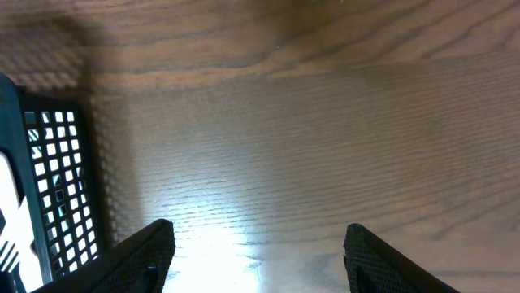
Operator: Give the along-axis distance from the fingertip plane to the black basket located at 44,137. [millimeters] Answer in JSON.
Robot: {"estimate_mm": 105}
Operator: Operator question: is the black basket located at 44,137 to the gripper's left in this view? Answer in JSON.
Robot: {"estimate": true}
